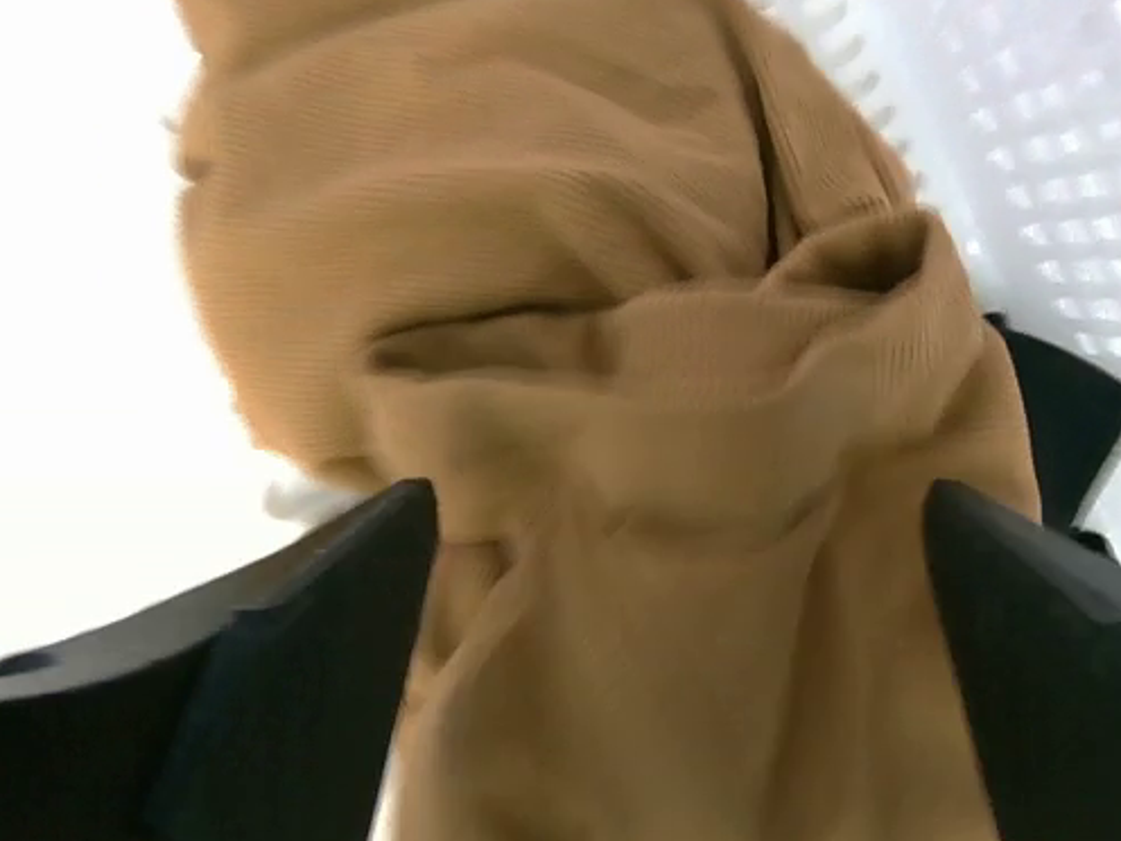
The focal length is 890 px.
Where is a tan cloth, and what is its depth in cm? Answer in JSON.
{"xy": [568, 254], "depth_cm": 16.4}
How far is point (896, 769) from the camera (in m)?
0.15
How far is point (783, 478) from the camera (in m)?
0.15
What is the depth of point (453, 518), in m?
0.16
